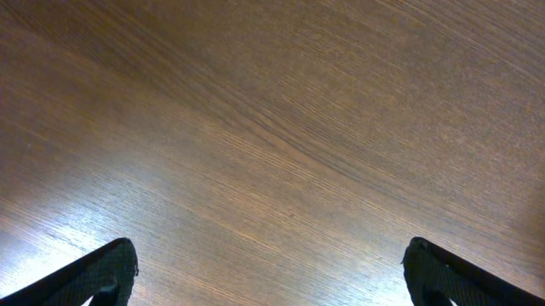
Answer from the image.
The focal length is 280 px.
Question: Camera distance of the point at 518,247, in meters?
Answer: ~0.292 meters

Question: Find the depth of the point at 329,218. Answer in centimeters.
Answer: ~29.3 centimeters

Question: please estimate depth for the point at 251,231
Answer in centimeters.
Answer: ~29.8 centimeters

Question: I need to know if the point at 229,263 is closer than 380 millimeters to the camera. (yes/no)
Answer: Yes

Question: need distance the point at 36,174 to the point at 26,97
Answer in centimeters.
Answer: ~8.2 centimeters

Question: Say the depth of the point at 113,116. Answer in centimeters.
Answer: ~28.3 centimeters

